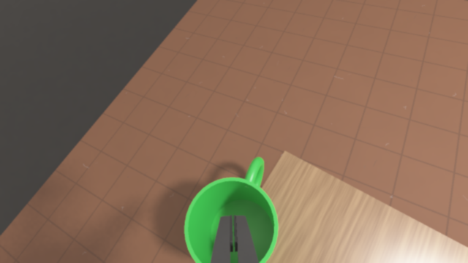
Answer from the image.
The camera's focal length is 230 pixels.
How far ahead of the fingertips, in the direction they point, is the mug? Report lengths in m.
0.153 m
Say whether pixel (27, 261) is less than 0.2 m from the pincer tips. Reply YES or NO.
NO
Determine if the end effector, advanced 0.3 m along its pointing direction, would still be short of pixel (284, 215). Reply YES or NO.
NO
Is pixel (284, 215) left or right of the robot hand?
right
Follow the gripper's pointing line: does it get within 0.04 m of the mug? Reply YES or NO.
NO
